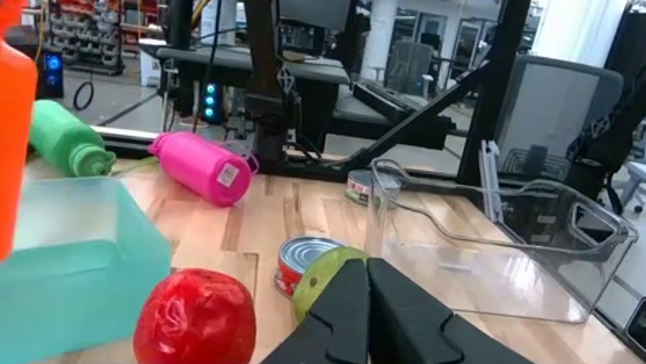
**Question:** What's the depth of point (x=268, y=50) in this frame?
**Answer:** The depth is 0.643 m.

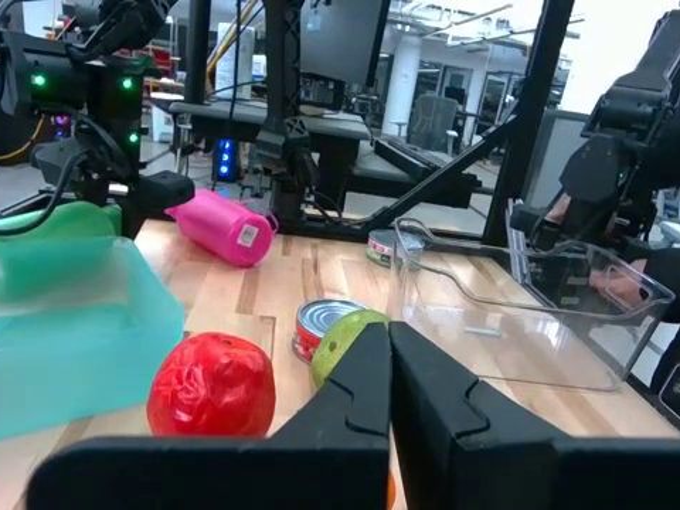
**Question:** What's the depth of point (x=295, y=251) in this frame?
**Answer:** The depth is 0.687 m.

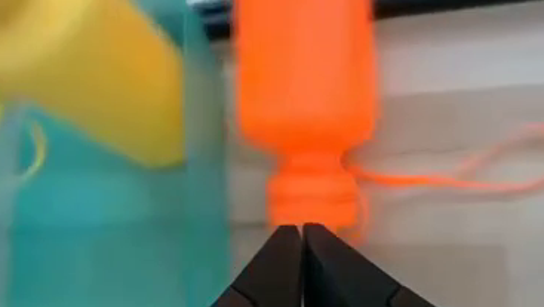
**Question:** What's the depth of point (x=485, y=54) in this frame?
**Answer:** The depth is 0.281 m.

